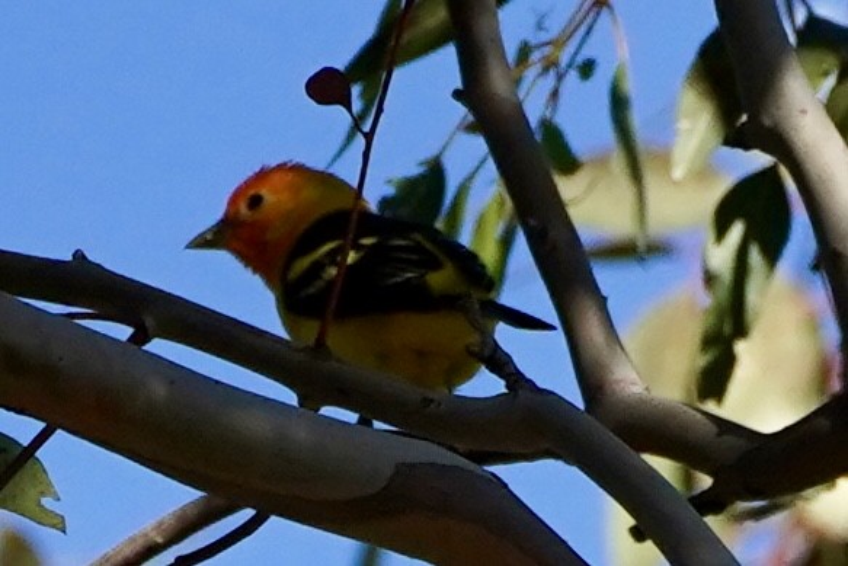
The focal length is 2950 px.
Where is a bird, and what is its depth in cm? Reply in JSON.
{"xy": [376, 278], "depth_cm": 126.3}
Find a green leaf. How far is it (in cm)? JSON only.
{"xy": [741, 271], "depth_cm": 106.5}
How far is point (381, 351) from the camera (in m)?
1.253
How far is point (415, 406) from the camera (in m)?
0.861
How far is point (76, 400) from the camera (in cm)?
78.4
